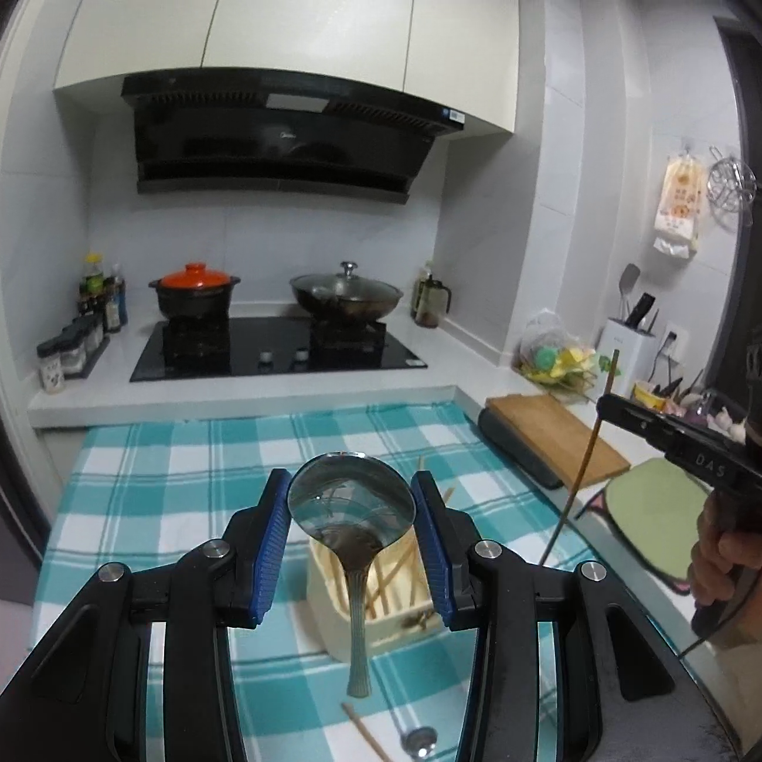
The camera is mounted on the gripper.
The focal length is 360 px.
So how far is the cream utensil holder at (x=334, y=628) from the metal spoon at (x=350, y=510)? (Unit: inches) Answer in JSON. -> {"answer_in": 11.0}
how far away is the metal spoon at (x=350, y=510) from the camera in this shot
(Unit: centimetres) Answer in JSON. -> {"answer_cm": 10.4}
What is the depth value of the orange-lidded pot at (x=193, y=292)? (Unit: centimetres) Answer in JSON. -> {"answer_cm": 79.8}
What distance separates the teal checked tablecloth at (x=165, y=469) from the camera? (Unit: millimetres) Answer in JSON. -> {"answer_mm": 569}
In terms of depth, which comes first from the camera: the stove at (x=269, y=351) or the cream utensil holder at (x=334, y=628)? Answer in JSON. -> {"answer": "cream utensil holder"}
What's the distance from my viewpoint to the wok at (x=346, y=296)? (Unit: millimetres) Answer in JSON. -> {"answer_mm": 890}
